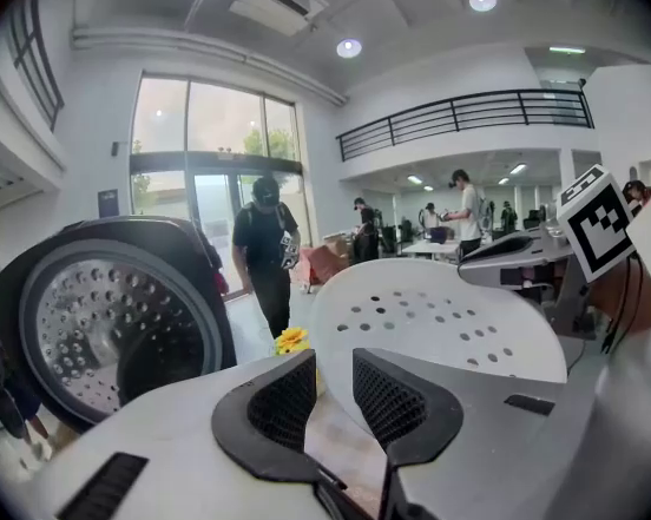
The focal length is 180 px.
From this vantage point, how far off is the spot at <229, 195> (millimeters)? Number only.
2992

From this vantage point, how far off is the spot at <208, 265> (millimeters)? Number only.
154

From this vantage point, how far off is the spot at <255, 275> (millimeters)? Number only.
1340

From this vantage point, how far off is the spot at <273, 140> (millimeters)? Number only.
3553

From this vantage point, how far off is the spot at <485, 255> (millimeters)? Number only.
164

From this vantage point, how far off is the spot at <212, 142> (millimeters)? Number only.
2614

